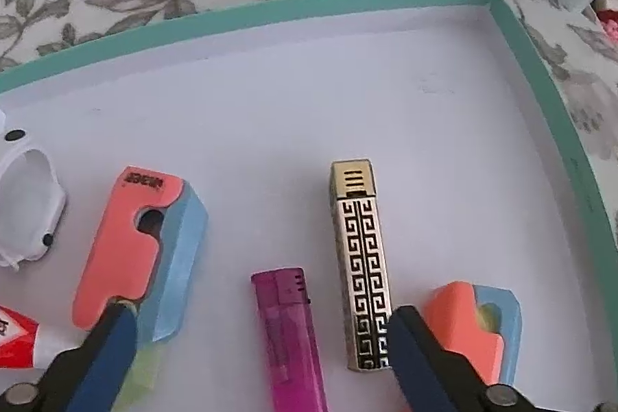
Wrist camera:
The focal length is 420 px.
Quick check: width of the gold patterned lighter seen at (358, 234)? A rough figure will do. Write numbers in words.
seventeen millimetres

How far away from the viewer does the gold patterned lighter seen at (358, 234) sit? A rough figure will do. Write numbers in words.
one hundred fifty millimetres

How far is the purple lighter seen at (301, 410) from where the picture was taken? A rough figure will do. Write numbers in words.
one hundred forty millimetres

